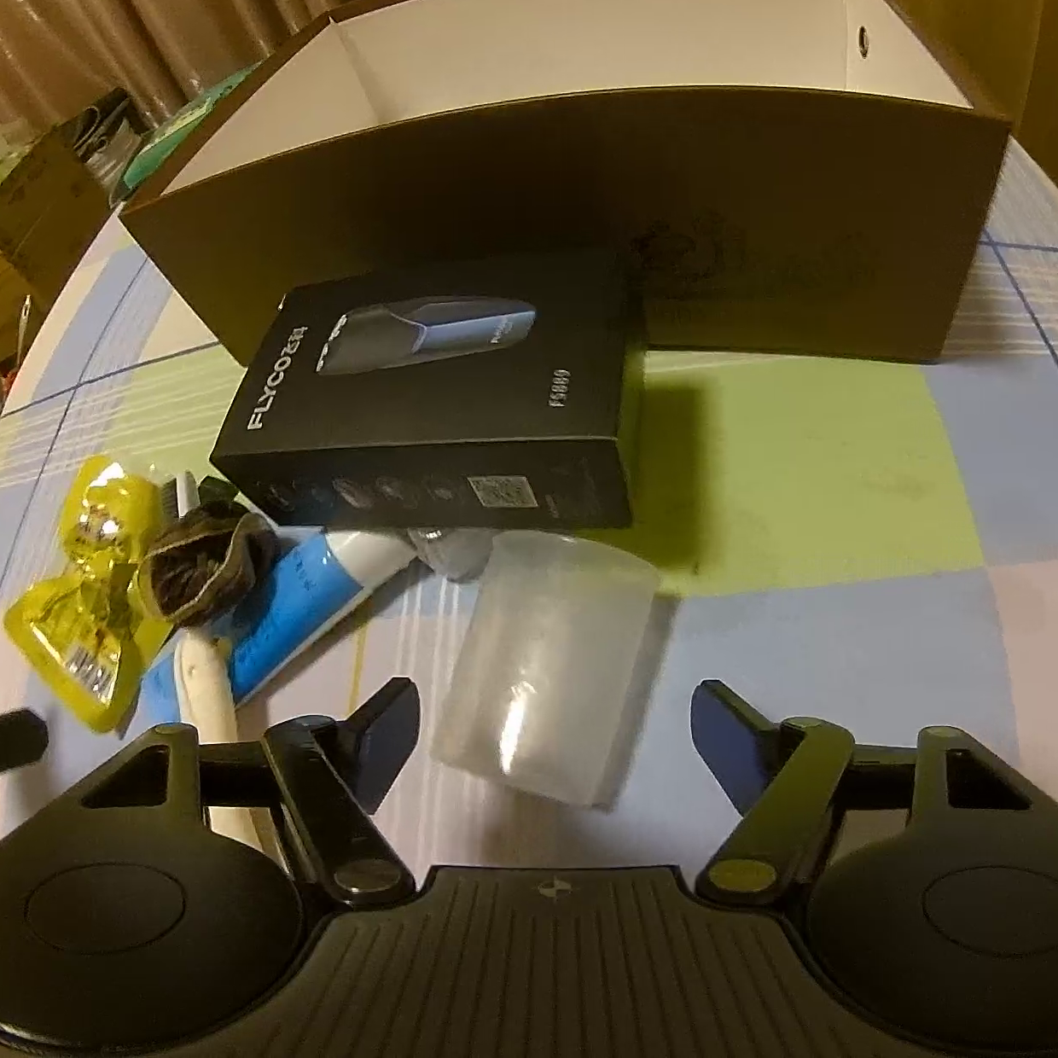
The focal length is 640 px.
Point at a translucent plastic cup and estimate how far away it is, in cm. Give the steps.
Position in the image: (556, 675)
Endpoints: (518, 790), (595, 541)
Span in the image = √((595 − 518)² + (790 − 541)²) = 261 px
Real span ≈ 8.1 cm
Depth = focal length × real span / span in the image = 640 × 8.1 / 261 = 19.9 cm
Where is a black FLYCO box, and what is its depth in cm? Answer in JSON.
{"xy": [437, 410], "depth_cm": 16.8}
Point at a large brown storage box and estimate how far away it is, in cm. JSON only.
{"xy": [599, 197], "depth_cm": 18.8}
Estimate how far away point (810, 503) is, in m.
0.212
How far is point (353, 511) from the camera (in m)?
0.198
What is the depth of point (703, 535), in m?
0.216
